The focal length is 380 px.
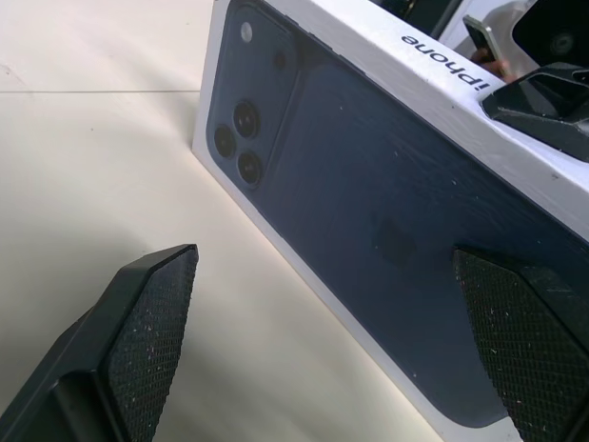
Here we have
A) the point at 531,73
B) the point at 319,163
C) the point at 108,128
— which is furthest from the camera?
the point at 108,128

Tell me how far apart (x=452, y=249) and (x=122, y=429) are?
0.300 feet

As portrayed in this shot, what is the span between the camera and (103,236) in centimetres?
14.6

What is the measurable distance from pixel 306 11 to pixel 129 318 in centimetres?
10.9

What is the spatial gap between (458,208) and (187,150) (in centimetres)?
15.5

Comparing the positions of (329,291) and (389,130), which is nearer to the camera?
(389,130)

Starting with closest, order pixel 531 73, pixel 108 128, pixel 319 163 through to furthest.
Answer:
pixel 531 73
pixel 319 163
pixel 108 128

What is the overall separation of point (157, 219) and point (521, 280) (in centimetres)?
13.9

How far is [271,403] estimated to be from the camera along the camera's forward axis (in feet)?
0.41

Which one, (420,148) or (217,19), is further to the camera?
(217,19)

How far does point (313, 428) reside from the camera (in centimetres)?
12.4

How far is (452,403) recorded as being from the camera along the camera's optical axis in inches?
5.11

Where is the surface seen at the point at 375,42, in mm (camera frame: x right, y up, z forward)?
(23, 51, 107)

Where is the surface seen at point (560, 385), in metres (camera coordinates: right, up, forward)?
(0.045, -0.028, 0.062)

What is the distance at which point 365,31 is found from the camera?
112mm

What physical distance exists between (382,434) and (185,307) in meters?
0.09

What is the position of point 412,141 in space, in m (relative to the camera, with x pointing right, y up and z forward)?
(0.034, 0.023, 0.110)

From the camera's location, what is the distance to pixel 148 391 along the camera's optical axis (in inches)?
2.74

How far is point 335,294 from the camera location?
0.16 meters

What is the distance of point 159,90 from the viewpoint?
9.75 inches

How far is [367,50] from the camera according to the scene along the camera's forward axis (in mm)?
108

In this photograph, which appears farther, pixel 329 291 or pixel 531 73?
pixel 329 291

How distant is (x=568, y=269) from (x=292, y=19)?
4.41 inches
